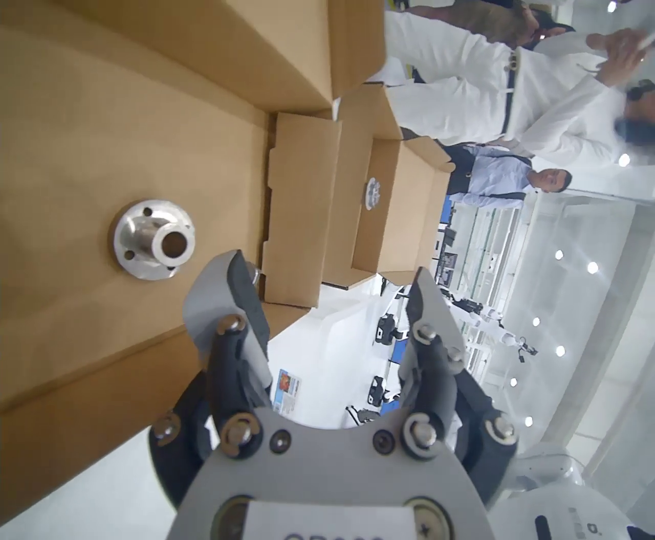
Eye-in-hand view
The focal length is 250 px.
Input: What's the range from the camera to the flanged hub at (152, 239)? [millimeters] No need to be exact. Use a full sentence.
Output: The distance between the lens and the flanged hub at (152, 239) is 151 millimeters.
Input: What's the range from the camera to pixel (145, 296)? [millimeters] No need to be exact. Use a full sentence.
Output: The distance between the lens and pixel (145, 296) is 173 millimeters.
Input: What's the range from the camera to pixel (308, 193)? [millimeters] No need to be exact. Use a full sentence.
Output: The distance between the lens and pixel (308, 193) is 264 millimeters.
